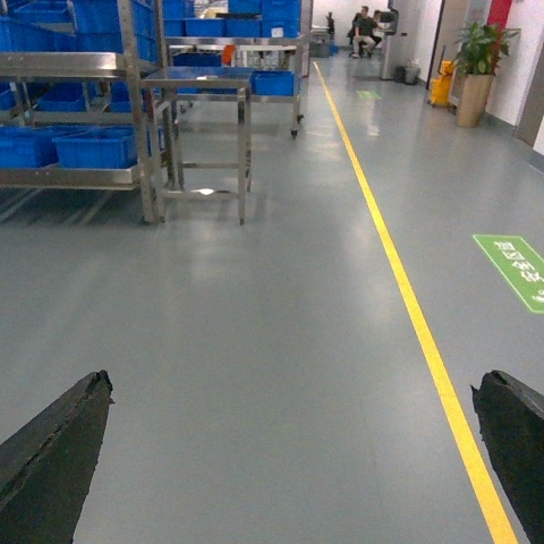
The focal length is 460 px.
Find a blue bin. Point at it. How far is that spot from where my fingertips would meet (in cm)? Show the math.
Where the fingertips would meet: pixel (287, 385), depth ≈ 10.1 cm
Blue bin: pixel (102, 147), depth ≈ 229.3 cm
Ahead = object depth − fingertip depth = 229.3 − 10.1 = 219.2 cm
Right of the fingertips ≈ -73.8 cm
Down from the fingertips ≈ -70.4 cm
Distance = √(ahead² + right² + down²) = √(219.2² + (-73.8)² + (-70.4)²) = 241.8 cm
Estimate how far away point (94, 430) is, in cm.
9.1
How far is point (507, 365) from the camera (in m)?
1.59
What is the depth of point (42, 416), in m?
0.08
